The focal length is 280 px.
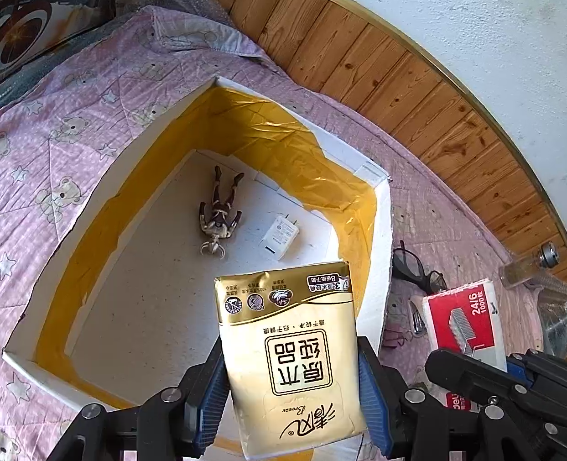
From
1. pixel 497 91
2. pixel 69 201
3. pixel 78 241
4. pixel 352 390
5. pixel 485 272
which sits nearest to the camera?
pixel 352 390

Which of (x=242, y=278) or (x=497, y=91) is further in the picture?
(x=497, y=91)

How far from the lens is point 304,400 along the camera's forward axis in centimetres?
8.9

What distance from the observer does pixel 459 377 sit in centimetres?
9.7

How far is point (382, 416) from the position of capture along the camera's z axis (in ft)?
0.21

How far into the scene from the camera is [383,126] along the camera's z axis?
588mm

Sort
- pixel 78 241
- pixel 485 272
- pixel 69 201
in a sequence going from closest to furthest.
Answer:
pixel 78 241
pixel 69 201
pixel 485 272

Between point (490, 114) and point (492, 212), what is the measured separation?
28.2 cm

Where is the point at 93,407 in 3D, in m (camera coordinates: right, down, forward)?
(-0.062, 0.053, 0.060)

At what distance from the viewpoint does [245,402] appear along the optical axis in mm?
87

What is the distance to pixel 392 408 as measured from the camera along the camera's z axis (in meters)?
0.07

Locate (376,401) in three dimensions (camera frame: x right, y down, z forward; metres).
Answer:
(0.030, 0.054, 0.073)

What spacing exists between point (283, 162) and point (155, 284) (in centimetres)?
20.5

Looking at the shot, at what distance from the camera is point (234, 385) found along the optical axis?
0.292 feet

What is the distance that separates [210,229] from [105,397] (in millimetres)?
202

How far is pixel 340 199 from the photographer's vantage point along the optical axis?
355 mm

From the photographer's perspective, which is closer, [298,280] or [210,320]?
[298,280]

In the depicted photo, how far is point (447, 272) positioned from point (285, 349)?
0.50 m

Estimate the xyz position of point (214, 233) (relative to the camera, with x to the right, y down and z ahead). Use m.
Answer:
(-0.076, 0.002, 0.302)

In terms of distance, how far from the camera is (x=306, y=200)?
375 millimetres

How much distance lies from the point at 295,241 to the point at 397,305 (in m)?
0.18

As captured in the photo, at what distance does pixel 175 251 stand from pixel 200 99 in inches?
6.46

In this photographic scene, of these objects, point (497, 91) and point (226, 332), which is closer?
point (226, 332)
